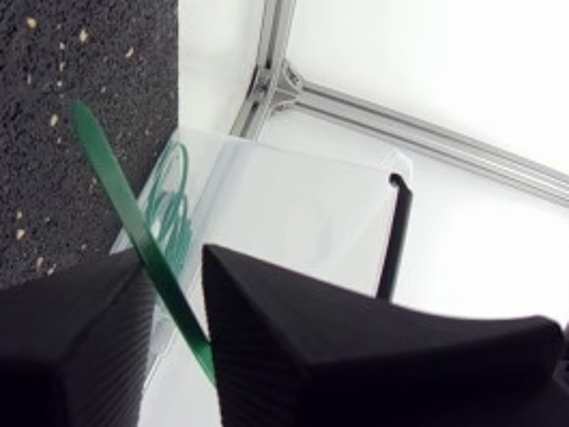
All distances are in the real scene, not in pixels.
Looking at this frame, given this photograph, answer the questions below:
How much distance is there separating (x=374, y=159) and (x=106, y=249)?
60.3cm

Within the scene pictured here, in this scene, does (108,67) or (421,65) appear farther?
(421,65)

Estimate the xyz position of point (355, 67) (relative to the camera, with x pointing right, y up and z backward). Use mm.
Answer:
(122, 235, -775)

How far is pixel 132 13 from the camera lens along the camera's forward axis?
0.208 metres

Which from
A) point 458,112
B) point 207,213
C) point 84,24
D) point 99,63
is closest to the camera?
point 84,24

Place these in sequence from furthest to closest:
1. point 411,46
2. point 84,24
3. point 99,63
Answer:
point 411,46 > point 99,63 > point 84,24

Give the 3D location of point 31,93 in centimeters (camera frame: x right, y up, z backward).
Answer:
(-8.8, 4.1, -15.0)

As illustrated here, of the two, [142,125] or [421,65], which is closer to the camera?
[142,125]

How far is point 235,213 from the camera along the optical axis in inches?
13.36

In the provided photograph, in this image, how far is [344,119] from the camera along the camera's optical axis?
82.8cm

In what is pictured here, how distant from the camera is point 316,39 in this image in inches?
29.30

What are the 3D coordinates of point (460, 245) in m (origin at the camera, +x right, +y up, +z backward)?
(0.296, -0.062, -0.783)

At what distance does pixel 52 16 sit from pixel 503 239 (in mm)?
819

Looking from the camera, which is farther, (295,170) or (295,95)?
(295,95)

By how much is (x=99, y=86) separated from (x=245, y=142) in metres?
0.162

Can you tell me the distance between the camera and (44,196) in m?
0.191

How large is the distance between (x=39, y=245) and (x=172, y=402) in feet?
1.498

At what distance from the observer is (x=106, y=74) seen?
20.7 centimetres

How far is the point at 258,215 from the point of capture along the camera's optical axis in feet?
1.120

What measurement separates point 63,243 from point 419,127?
711 mm

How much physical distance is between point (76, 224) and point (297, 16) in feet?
1.923

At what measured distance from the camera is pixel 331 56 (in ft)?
2.525

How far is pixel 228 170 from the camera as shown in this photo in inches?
13.76
